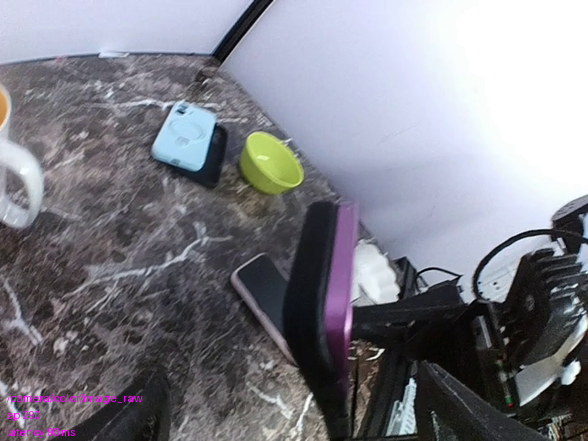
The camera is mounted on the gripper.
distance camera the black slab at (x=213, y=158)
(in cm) 46.7
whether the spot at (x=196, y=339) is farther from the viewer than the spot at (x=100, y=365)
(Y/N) Y
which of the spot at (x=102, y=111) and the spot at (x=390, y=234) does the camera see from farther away spot at (x=390, y=234)
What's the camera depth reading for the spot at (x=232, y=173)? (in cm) 49.3
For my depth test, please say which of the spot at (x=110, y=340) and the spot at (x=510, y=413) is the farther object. spot at (x=110, y=340)
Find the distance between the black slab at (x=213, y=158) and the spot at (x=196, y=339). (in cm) 27.5
